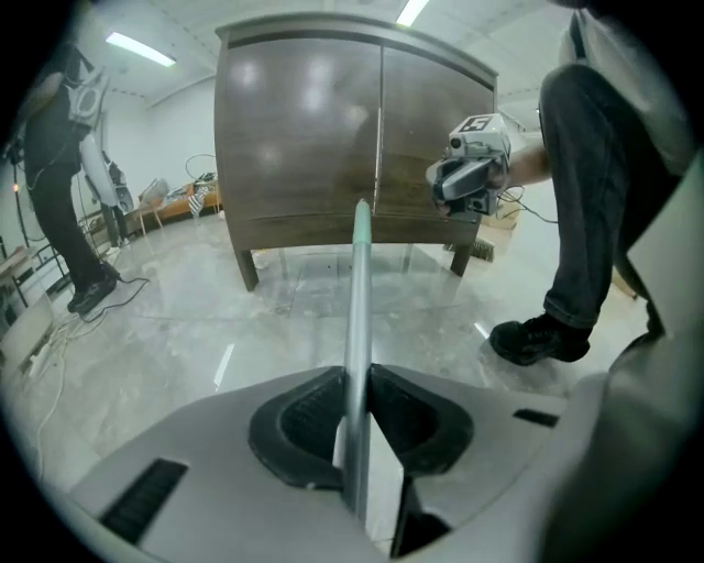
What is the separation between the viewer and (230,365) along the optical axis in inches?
9.84

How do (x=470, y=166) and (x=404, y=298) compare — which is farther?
(x=404, y=298)

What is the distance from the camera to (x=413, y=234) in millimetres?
467

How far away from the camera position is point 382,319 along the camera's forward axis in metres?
0.384

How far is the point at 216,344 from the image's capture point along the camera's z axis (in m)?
0.283

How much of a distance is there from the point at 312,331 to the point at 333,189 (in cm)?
33.3

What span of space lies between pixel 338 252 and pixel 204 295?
0.538 metres

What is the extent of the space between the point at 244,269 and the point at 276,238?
13.9cm

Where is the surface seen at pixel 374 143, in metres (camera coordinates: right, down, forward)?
(0.043, -0.321, 0.328)

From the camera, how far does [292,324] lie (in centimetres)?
35.6

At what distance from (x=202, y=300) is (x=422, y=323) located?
632 mm

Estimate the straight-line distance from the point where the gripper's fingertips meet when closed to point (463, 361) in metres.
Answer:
0.296

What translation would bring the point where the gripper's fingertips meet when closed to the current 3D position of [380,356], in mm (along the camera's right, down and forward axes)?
(37, 97, 187)

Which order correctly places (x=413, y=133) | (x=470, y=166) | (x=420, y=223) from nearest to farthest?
(x=470, y=166) < (x=413, y=133) < (x=420, y=223)

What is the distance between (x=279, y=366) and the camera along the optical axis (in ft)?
0.870

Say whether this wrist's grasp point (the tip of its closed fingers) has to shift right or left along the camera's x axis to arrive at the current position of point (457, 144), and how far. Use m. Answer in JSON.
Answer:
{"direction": "right", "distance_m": 0.148}

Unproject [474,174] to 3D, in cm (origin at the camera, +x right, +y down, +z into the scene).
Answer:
(14.8, -13.1, 16.1)

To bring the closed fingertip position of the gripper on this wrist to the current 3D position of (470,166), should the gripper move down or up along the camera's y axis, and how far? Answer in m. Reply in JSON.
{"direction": "up", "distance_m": 0.196}

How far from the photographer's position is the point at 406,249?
79.4 cm

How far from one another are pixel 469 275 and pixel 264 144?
0.791 m

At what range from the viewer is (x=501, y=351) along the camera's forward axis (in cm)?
28.2

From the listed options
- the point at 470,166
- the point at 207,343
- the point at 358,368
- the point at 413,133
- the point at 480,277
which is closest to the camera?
the point at 358,368

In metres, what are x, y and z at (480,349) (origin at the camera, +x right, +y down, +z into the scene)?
(0.278, 0.160, 0.304)

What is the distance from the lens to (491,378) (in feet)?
0.791

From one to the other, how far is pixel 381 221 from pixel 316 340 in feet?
1.105

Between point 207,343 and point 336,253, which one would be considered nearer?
point 207,343

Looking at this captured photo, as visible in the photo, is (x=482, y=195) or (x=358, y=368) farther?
(x=482, y=195)
